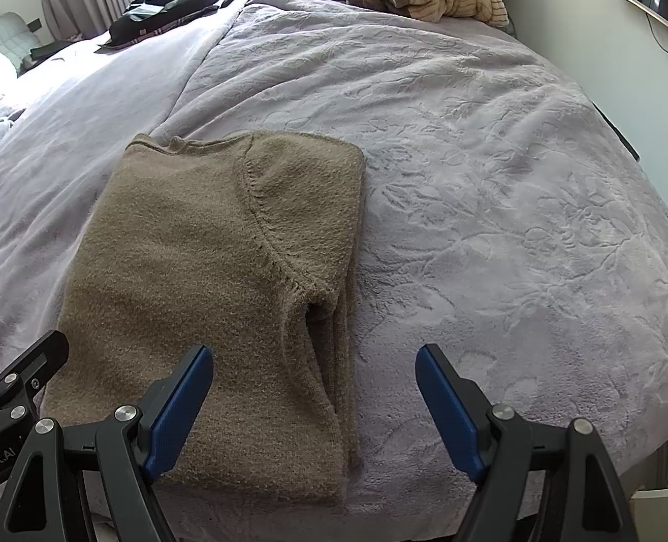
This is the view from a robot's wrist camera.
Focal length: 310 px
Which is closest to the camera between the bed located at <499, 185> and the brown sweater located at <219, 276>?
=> The brown sweater, I think.
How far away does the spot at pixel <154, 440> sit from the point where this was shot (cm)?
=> The depth is 6.1 cm.
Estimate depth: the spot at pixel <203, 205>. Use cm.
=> 19.9 cm from the camera.
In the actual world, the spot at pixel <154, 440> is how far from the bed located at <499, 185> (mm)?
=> Straight line: 316 mm.
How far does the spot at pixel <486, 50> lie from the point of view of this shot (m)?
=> Roughly 0.394 m.
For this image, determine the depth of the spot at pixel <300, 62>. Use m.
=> It's 0.376 m away.
